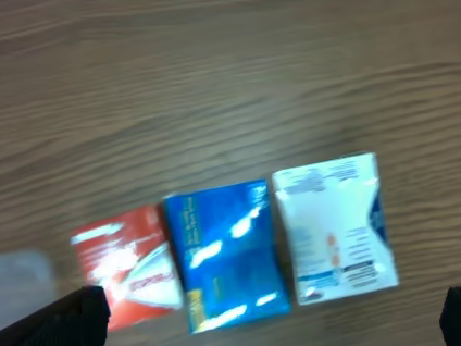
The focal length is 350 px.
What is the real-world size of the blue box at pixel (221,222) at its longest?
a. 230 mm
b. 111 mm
b.
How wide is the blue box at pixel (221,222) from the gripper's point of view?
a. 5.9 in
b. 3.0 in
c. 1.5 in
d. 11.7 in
b.
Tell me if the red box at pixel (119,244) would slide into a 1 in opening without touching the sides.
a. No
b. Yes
a.
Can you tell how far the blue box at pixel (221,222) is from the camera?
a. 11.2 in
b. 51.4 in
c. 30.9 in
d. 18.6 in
a.
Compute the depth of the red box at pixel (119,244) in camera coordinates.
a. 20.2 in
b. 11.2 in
b.
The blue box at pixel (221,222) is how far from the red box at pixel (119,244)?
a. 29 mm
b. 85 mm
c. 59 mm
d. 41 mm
b.
